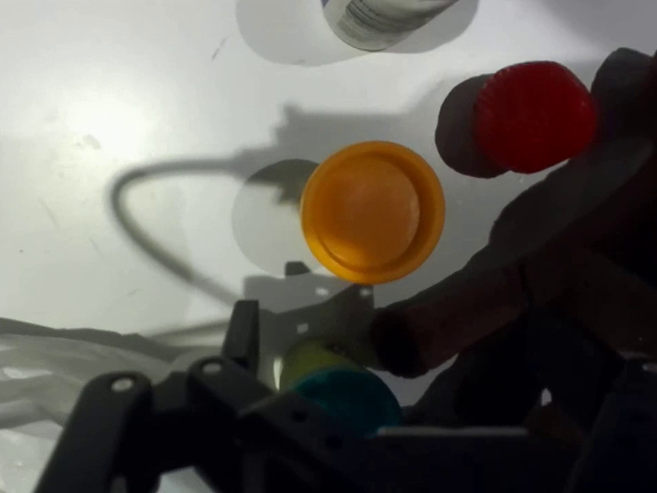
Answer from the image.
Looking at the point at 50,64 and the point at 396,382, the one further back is the point at 396,382.
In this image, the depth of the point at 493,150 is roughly 0.212 metres.
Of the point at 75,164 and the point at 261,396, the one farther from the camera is the point at 75,164.
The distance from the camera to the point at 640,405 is 0.098 metres.
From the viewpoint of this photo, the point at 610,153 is 0.247 metres away.
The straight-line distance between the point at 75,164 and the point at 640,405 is 0.210 metres.
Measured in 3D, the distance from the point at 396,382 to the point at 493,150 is 0.119 metres.
